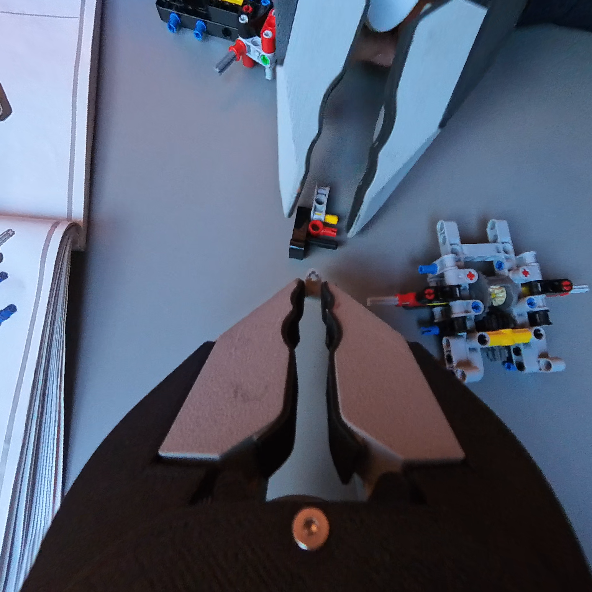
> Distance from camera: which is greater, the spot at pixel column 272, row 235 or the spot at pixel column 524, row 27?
spot at pixel column 524, row 27
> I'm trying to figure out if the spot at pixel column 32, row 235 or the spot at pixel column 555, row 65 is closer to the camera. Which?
spot at pixel column 32, row 235
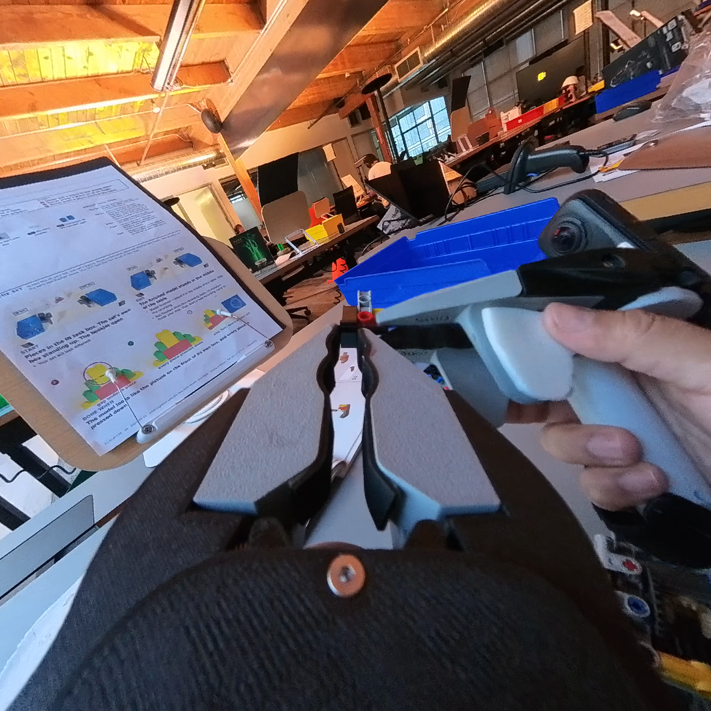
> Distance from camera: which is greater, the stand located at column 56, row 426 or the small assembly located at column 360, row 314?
stand
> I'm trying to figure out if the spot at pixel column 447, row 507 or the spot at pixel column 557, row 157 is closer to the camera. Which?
spot at pixel column 447, row 507
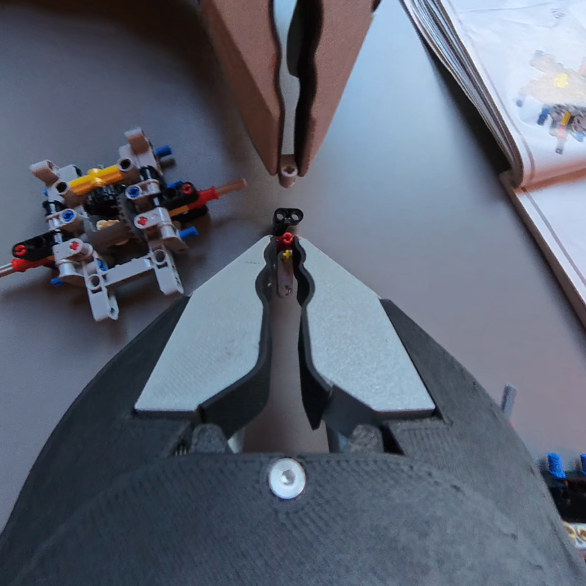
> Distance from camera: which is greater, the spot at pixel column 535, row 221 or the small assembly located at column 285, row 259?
spot at pixel column 535, row 221
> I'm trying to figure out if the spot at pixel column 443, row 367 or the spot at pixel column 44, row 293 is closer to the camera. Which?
spot at pixel column 443, row 367
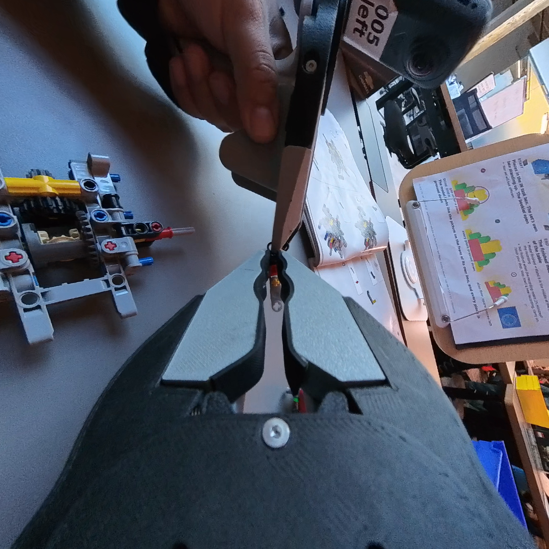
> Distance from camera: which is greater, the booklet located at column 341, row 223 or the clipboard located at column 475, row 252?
clipboard
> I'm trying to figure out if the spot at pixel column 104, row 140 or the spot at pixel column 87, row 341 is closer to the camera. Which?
spot at pixel column 87, row 341
